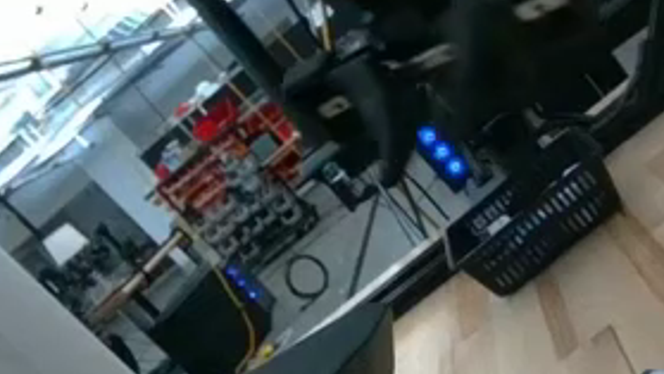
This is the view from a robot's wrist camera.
### Camera-to-point at [222, 265] range?
14.3 feet

### Quick check: how far is the point at [113, 39] from the point at [222, 265]?
4.2 feet

### is the point at [517, 265] nearer to camera compared to the point at [217, 170]
Yes

### Which of the point at [17, 191] and the point at [598, 187] is at the greater distance from the camera?
The point at [17, 191]

### Along the viewing direction, how far away is the point at [113, 39]?
13.7 feet

### Let me know the depth of the point at [243, 332].
14.3 feet

